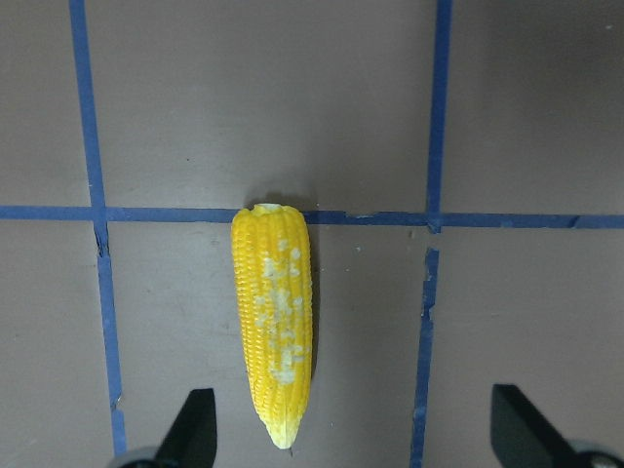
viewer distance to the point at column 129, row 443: 36.9 centimetres
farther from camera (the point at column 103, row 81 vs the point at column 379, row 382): the point at column 379, row 382
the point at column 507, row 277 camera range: 33.7 centimetres
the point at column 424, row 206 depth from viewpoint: 32.3 centimetres
